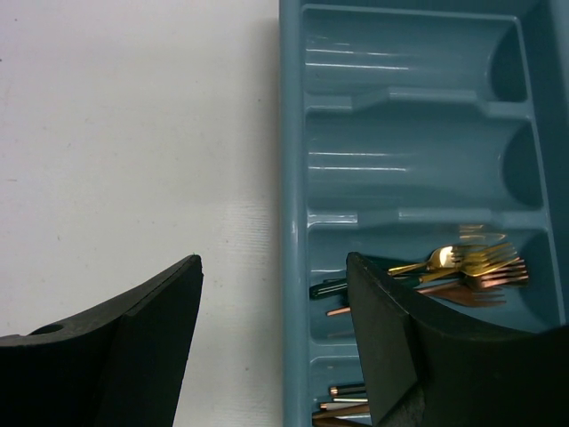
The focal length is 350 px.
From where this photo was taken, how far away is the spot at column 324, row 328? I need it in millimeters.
Estimated at 346 millimeters.
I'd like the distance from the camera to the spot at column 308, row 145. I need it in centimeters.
Estimated at 37.5 centimeters.
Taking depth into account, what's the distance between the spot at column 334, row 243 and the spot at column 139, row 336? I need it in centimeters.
About 28.4 centimeters apart.
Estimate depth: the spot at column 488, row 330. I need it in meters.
Somewhere near 0.068 meters.
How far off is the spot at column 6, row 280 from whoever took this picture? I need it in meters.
I'd estimate 0.349 meters.
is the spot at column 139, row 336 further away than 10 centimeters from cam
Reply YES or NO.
NO.
